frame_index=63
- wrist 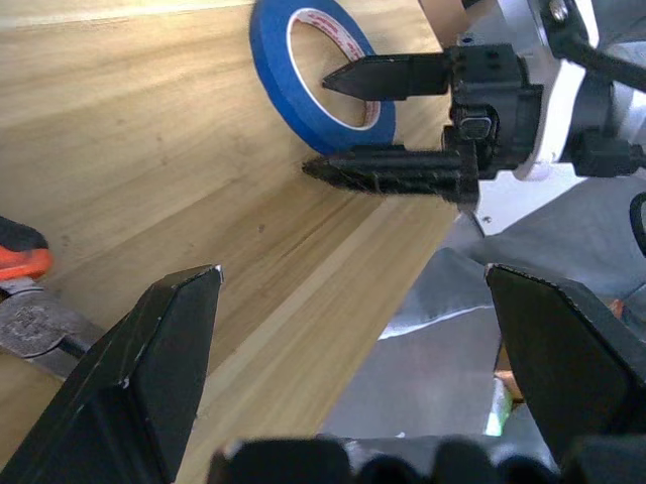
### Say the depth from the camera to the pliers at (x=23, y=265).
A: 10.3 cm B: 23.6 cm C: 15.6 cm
A

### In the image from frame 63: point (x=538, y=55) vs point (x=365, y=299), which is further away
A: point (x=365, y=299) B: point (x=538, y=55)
A

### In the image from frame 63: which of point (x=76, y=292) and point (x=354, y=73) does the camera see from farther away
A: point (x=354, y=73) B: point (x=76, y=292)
A

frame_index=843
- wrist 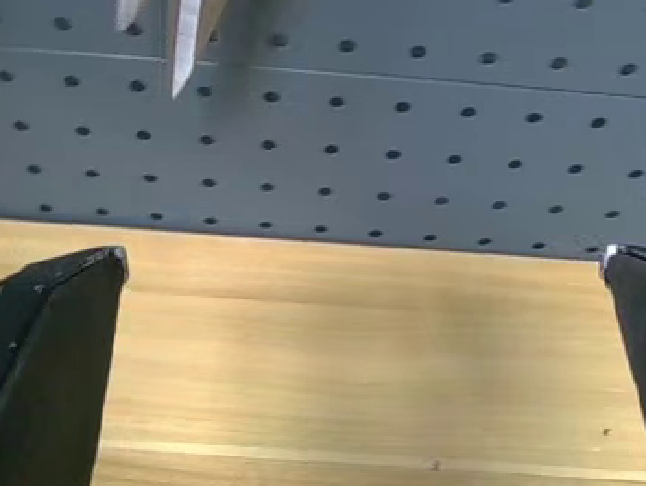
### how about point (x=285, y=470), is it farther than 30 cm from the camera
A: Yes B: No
B

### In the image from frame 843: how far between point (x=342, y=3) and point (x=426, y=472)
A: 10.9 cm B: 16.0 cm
B

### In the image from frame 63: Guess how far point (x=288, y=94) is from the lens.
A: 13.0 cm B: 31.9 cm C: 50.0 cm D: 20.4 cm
D

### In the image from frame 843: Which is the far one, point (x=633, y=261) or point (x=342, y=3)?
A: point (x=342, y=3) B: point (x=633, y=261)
A

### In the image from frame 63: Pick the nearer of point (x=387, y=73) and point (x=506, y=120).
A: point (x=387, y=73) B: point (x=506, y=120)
B

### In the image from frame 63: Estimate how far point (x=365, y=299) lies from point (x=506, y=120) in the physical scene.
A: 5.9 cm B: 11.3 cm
B

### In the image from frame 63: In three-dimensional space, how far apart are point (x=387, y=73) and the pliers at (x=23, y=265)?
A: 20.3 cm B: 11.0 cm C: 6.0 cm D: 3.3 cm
A

